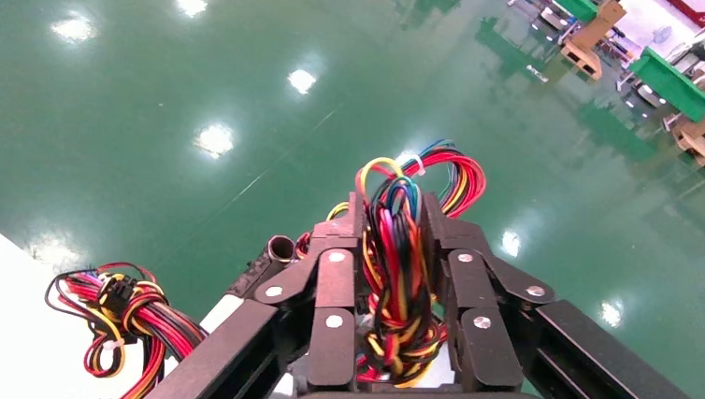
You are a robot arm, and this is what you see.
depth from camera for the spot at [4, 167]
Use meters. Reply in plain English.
1.19 meters, roughly.
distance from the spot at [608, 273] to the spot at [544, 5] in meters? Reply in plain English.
Around 3.97 meters.
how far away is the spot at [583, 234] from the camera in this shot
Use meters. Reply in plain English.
About 2.47 meters from the camera.
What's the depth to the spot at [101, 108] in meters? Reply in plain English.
Its depth is about 1.43 meters.
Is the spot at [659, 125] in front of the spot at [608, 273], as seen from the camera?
no
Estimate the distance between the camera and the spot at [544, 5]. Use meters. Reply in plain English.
About 4.95 meters.
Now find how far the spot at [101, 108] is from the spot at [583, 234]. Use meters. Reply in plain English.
Straight line: 2.58 meters.
